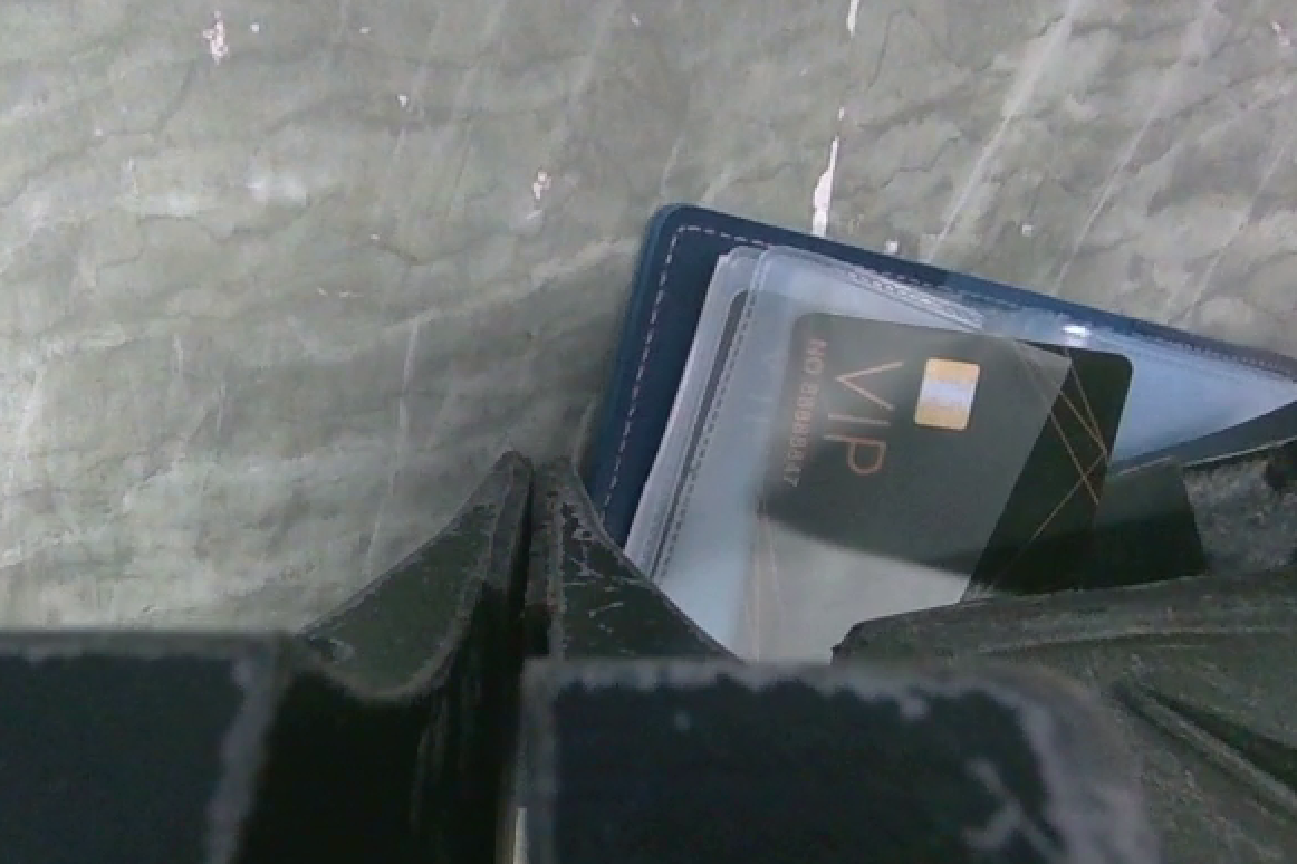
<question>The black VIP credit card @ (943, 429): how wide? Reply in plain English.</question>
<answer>The width across the black VIP credit card @ (943, 429) works out to 0.04 meters.</answer>
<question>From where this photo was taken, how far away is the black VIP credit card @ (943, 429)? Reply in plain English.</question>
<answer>In camera coordinates, the black VIP credit card @ (943, 429) has a depth of 0.16 meters.</answer>
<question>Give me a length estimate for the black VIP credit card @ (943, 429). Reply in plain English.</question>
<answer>The object referred to as the black VIP credit card @ (943, 429) is roughly 0.06 meters long.</answer>
